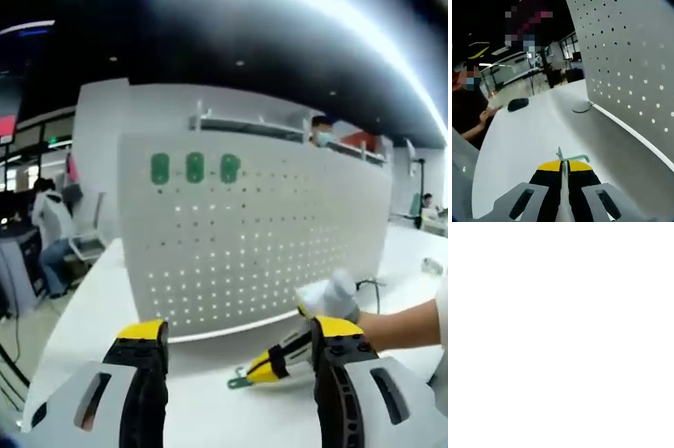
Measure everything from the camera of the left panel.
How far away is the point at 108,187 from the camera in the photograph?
2.244 meters

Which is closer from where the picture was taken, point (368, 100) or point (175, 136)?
point (175, 136)

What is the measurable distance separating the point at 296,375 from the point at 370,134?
5.328 meters

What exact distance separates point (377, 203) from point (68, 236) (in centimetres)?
207.8

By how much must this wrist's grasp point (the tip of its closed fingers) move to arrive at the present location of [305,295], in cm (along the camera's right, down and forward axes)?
(9.6, 3.6, 9.9)

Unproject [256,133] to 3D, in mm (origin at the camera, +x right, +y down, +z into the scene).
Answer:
(452, -1330, 2654)

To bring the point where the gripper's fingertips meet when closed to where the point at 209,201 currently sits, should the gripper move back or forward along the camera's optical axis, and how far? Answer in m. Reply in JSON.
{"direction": "forward", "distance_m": 0.176}

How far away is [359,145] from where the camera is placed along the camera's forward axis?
340.9cm

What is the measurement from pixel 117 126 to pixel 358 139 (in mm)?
4598

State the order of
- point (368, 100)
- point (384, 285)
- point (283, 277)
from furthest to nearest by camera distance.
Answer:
1. point (368, 100)
2. point (384, 285)
3. point (283, 277)

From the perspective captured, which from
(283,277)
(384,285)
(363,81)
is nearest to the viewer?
(283,277)

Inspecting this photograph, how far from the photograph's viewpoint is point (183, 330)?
33.3 cm

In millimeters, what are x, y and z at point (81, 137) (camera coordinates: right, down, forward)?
(-1911, -1145, 1948)

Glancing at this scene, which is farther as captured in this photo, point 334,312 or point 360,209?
point 360,209

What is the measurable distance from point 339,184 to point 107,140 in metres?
2.685

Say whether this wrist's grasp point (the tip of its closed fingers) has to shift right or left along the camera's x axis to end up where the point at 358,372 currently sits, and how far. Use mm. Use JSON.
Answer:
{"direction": "right", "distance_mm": 44}

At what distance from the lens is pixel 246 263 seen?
34.3 cm

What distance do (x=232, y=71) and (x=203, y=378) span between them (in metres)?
2.948

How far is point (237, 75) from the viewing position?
86.28 inches

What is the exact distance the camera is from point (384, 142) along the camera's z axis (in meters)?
3.425

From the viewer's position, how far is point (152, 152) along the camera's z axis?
0.258 m

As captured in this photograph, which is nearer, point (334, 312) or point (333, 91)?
point (334, 312)

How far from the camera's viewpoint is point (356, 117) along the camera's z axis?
289.3cm

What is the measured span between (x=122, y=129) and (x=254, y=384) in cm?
283.3

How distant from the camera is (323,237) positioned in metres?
0.390

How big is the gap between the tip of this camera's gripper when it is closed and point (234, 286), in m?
0.231

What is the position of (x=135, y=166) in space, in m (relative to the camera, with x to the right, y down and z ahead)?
(-0.126, -0.081, 0.255)
